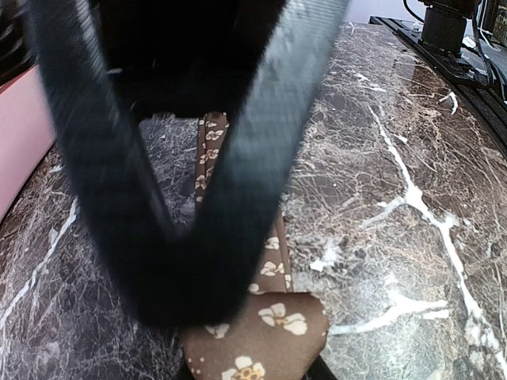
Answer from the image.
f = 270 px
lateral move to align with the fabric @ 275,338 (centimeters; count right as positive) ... 0.5
